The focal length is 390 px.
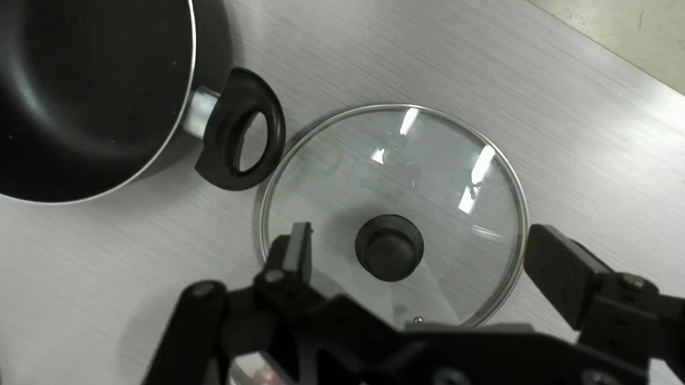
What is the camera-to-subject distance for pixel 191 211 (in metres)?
0.395

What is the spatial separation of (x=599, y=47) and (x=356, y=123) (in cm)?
20.8

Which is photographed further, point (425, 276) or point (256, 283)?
point (425, 276)

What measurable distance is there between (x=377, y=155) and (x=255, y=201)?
12.8 centimetres

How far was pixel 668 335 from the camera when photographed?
114 mm

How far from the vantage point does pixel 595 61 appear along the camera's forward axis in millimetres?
325

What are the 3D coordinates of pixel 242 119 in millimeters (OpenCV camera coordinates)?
(-66, -49, 256)

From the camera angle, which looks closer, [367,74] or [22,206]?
[367,74]

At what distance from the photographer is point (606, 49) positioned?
32.2 centimetres

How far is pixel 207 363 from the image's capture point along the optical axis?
0.084 m

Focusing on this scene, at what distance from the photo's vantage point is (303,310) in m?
0.097

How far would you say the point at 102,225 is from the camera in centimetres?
41.1

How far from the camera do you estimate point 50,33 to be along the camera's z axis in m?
0.362

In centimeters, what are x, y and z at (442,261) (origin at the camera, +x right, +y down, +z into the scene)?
(9.6, 6.5, 38.0)

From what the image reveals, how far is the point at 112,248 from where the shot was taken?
0.417 metres

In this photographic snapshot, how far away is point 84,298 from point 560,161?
50.9 cm

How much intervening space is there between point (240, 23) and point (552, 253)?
315 mm

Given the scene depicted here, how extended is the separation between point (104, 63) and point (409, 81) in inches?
11.06

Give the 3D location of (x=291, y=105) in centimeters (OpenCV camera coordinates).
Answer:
(-4.8, -8.1, 35.8)

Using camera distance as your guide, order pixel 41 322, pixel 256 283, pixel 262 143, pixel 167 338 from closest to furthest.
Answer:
pixel 167 338, pixel 256 283, pixel 262 143, pixel 41 322

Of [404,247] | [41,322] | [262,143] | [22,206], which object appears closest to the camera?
[404,247]

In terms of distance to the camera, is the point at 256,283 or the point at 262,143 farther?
the point at 262,143

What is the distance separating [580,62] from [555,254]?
0.259 m
